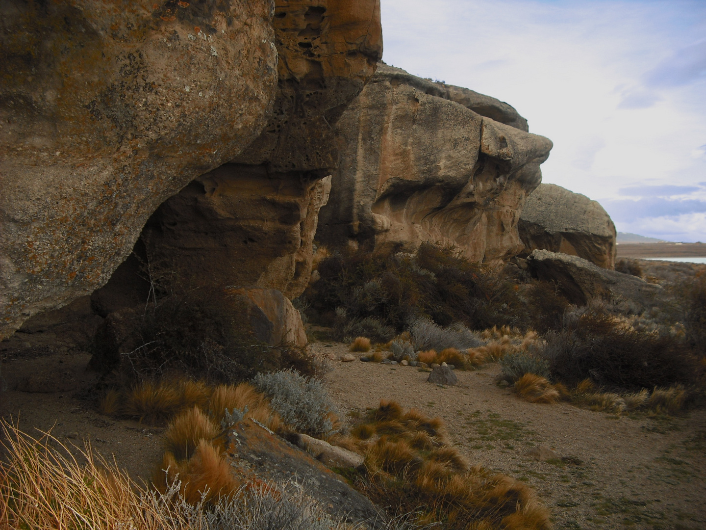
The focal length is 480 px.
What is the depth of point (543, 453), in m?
4.461
